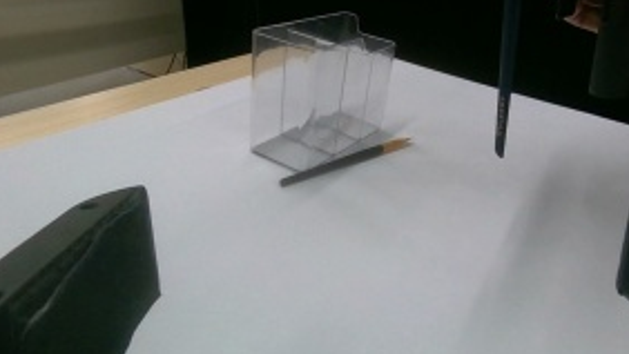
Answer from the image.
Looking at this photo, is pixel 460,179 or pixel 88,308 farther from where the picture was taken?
pixel 460,179
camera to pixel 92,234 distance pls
72mm
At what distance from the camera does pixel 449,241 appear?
323mm
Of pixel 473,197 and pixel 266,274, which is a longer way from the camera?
pixel 473,197
